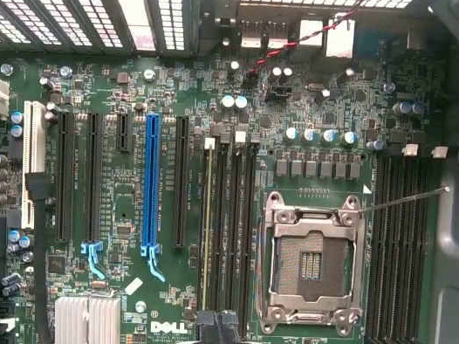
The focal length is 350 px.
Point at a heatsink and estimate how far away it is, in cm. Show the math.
Location: (87, 321)
Edge pixels: (55, 328), (119, 328)
Size in pixels = 119 - 55 = 64 px
Actual size ≈ 4.5 cm
Depth = focal length × actual size / size in pixels = 350 × 4.5 / 64 = 24.6 cm
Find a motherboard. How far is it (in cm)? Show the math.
Location: (159, 247)
Edge pixels: (7, 219), (435, 218)
Size in pixels = √((435 - 7)² + (219 - 218)²) = 428 px
Actual size ≈ 30.8 cm
Depth = focal length × actual size / size in pixels = 350 × 30.8 / 428 = 25.2 cm
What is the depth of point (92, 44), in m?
0.226
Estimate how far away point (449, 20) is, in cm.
19.1
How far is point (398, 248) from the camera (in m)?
0.248
